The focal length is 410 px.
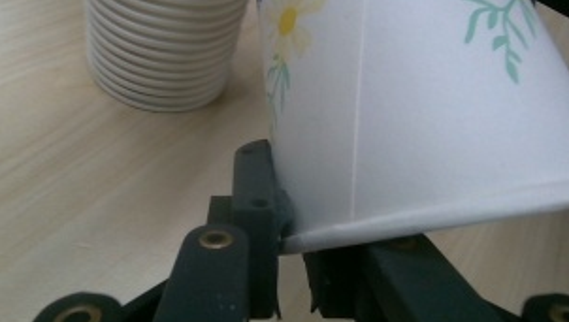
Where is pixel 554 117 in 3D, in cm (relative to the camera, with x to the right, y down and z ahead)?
(4.5, -0.7, 7.2)

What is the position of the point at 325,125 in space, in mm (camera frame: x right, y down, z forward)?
(8, -7, 84)

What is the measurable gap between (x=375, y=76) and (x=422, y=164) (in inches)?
0.72

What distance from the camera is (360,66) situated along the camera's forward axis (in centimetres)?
7.9

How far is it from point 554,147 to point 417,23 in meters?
0.031

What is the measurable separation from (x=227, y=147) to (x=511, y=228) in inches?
6.05

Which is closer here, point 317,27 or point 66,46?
point 317,27

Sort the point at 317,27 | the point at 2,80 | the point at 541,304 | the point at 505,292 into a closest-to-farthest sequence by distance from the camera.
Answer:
the point at 541,304 < the point at 317,27 < the point at 2,80 < the point at 505,292

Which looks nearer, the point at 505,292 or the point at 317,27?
the point at 317,27

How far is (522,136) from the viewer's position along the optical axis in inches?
2.79

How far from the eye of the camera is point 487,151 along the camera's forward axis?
0.071m

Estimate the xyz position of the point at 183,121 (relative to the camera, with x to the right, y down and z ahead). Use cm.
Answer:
(-4.9, -1.9, 19.5)

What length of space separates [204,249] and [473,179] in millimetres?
46

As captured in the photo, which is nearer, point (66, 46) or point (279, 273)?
point (279, 273)

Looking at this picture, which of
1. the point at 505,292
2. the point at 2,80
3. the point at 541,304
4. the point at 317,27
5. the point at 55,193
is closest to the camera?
the point at 541,304

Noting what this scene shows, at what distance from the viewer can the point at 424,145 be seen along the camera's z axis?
73 millimetres

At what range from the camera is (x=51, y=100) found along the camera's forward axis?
17.6 cm

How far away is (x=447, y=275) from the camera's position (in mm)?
65

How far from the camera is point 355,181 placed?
0.257 feet

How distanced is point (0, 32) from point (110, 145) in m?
0.090

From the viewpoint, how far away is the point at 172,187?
171mm

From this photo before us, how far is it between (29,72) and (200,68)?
8.3cm

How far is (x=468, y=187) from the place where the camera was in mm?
70
